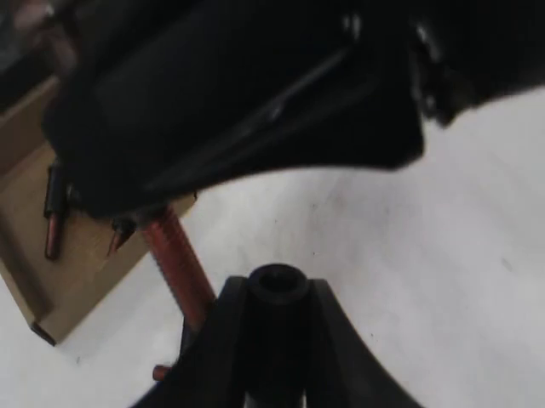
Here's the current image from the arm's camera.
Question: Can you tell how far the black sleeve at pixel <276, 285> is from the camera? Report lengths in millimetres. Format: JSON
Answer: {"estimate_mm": 112}

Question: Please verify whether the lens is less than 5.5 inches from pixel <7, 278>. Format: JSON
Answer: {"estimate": false}

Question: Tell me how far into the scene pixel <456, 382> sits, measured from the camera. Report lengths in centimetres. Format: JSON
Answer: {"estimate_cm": 29.1}

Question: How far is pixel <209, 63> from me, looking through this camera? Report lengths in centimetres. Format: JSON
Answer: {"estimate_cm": 7.3}

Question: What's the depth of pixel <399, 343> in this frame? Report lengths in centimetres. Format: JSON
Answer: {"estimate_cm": 30.3}

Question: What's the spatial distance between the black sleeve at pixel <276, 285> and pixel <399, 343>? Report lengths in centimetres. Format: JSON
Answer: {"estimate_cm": 22.8}

